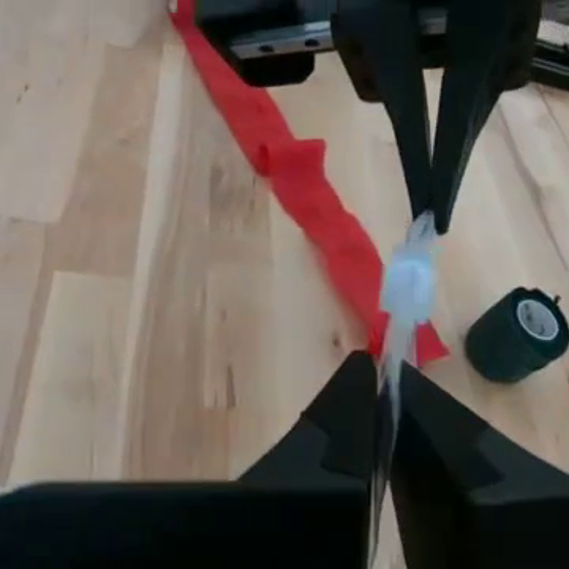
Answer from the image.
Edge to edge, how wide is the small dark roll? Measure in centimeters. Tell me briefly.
Something like 4.9 cm.
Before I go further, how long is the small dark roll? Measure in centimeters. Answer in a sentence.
I make the small dark roll about 6.9 cm.
